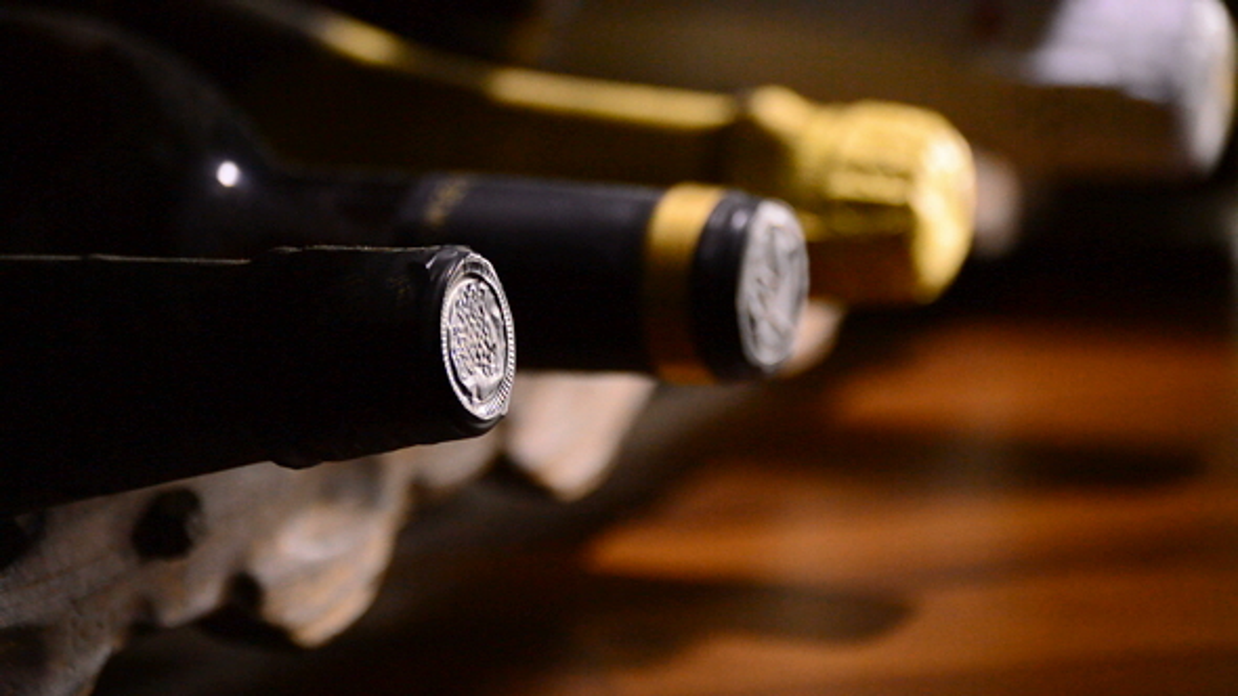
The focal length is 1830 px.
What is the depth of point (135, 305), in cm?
23.4
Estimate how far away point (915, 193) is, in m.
0.339
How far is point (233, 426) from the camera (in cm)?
23.0
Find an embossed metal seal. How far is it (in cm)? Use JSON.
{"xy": [771, 286], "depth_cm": 29.4}
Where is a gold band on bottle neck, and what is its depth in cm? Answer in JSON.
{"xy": [674, 281], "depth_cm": 28.8}
